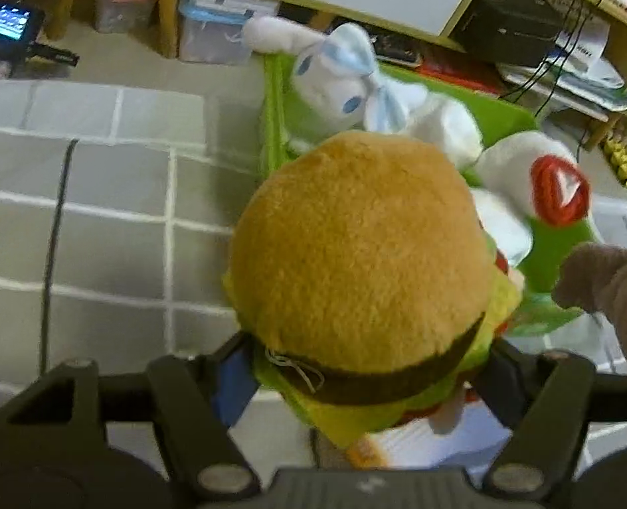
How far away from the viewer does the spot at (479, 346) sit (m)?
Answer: ~0.110m
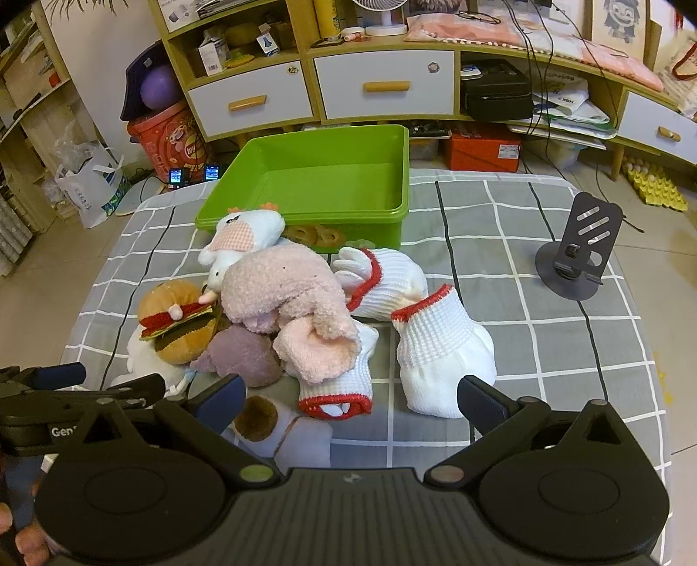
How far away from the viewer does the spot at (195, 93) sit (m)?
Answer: ~0.745m
